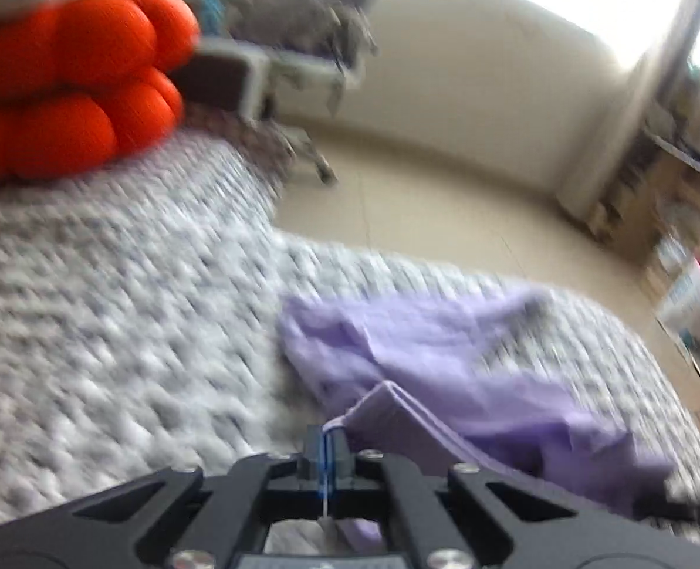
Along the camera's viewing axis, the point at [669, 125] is 186 centimeters out.
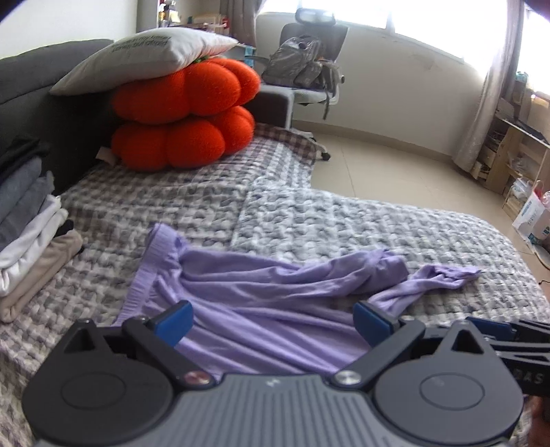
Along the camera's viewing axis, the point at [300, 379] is 6 centimeters out.
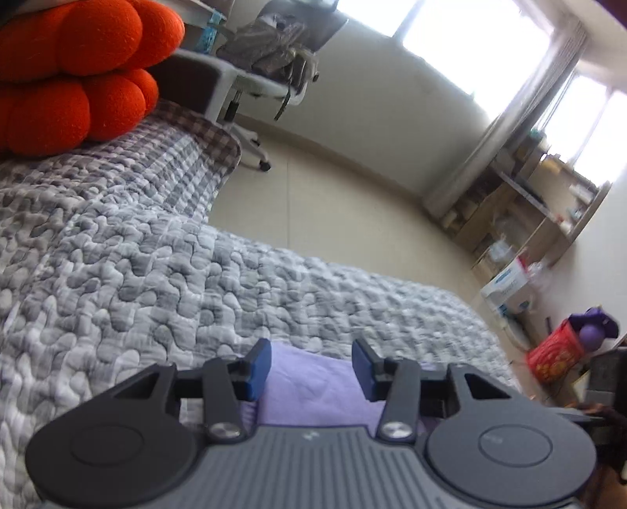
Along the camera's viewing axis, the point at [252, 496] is 4 centimeters out.
